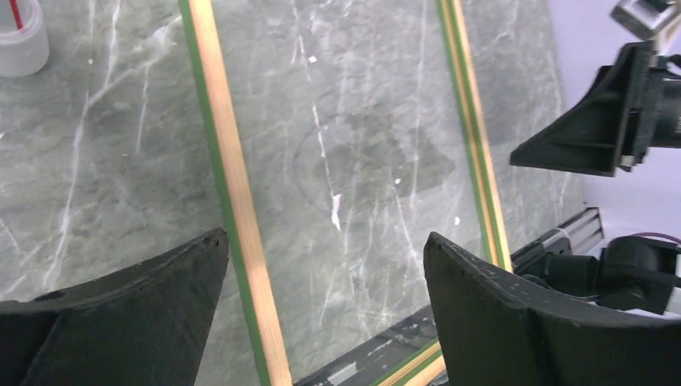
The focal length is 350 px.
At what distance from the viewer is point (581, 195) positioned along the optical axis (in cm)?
66.8

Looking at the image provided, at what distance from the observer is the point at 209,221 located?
0.237 meters

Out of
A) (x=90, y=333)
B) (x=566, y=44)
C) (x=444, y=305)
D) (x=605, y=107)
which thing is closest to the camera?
(x=90, y=333)

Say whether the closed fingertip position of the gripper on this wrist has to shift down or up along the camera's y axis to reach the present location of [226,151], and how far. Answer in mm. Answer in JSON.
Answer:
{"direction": "up", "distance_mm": 46}

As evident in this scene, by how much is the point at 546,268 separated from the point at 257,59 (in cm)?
48.5

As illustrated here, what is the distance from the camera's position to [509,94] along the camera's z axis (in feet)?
1.718

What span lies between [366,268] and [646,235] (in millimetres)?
594

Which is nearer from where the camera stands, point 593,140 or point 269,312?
point 269,312

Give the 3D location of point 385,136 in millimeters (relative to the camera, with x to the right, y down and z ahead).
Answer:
(47, -59, 351)

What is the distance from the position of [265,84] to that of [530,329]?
0.255 meters

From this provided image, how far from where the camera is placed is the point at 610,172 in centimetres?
27.5

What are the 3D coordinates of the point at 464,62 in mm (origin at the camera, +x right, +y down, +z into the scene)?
(153, -162, 422)

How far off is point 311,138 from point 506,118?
0.352m

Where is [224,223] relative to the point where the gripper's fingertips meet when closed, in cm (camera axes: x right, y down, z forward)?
(-7.5, 0.2, 9.4)

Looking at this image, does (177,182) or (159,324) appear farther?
(177,182)

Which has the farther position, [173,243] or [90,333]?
[173,243]

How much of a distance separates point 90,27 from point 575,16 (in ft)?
2.644

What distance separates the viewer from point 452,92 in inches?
16.99

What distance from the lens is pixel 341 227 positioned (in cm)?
30.6

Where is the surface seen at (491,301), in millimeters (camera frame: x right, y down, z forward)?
(37, 26, 83)

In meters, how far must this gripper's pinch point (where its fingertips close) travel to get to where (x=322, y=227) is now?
0.145

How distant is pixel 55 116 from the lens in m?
0.192

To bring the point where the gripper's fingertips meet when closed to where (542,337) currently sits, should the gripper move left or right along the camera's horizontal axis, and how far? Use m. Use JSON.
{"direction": "right", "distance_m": 0.043}

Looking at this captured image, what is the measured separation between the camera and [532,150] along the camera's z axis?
0.310m

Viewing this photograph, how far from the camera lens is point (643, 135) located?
27.1 centimetres

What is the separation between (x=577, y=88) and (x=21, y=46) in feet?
2.743

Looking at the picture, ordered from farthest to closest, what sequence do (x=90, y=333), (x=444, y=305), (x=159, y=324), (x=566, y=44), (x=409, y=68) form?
(x=566, y=44), (x=409, y=68), (x=444, y=305), (x=159, y=324), (x=90, y=333)
